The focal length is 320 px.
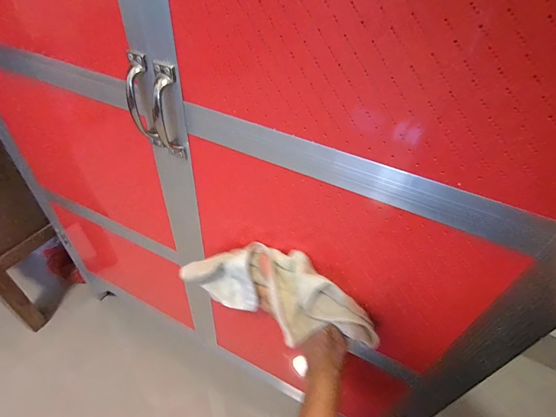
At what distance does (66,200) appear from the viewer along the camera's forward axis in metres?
0.563

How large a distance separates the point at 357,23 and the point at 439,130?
0.087m

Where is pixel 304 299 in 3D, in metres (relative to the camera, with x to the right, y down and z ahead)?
(0.028, 0.094, 0.327)

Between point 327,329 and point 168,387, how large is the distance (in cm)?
62.9

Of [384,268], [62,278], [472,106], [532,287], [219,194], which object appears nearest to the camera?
[472,106]

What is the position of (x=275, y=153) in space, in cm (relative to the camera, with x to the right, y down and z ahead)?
(-0.2, -5.0, 28.4)

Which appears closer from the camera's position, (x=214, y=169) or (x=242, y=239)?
(x=214, y=169)

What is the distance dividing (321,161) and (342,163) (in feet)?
0.058

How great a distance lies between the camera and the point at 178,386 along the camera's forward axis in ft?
2.612

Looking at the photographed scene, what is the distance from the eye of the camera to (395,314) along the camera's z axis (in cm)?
33.8

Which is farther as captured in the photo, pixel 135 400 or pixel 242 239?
pixel 135 400

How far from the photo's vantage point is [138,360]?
81.8 centimetres

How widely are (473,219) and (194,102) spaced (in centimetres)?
25.4

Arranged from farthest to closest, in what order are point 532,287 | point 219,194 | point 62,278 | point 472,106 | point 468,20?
point 62,278
point 219,194
point 532,287
point 472,106
point 468,20

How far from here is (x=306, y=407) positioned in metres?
0.338

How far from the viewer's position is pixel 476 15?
167 mm

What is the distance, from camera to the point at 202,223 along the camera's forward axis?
0.405 meters

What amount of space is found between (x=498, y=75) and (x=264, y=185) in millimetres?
206

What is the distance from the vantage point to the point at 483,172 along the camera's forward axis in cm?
21.4

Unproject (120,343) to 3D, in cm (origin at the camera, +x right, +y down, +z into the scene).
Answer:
(-41.1, 35.4, 82.9)

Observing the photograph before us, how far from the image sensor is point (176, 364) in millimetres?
825

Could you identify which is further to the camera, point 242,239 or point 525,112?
point 242,239

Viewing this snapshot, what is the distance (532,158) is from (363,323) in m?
0.220
